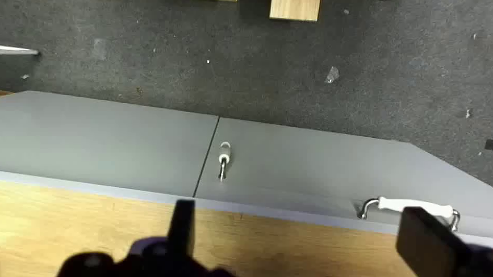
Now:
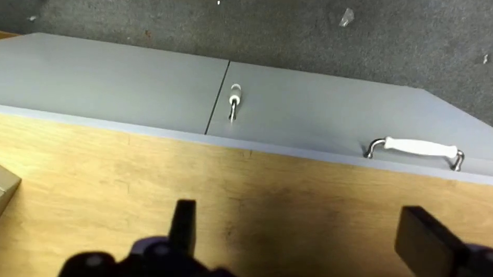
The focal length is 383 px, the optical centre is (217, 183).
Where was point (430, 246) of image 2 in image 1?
on the gripper
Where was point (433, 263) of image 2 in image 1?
on the gripper
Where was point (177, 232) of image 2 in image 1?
on the gripper
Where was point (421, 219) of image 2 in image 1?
on the gripper
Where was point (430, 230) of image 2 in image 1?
on the gripper
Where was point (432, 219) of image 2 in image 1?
on the gripper
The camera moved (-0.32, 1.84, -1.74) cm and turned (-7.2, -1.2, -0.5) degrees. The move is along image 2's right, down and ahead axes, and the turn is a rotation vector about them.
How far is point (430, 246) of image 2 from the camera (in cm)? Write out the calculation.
In image 1: it moves with the camera, so can't triangulate
Depth: about 13.5 cm
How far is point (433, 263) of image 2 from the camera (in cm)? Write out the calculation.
In image 1: it moves with the camera, so can't triangulate
Depth: about 13.3 cm
